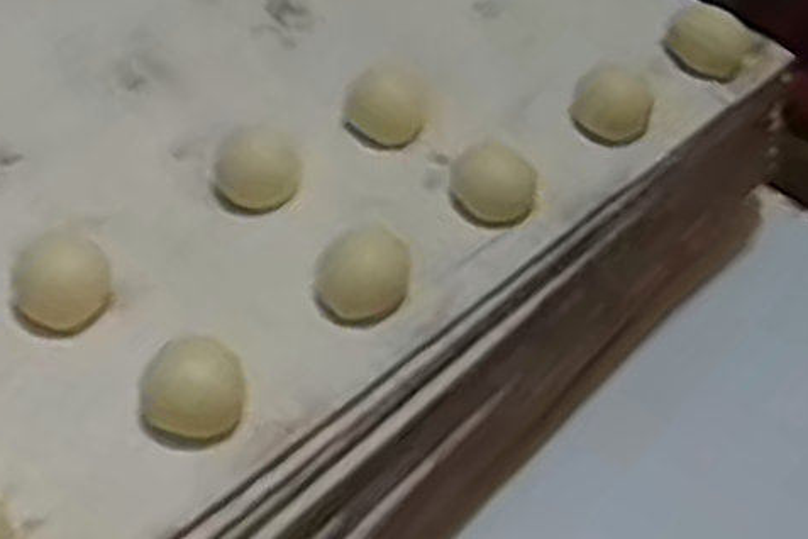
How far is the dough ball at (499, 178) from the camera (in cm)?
65.4
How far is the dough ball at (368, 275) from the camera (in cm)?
60.2
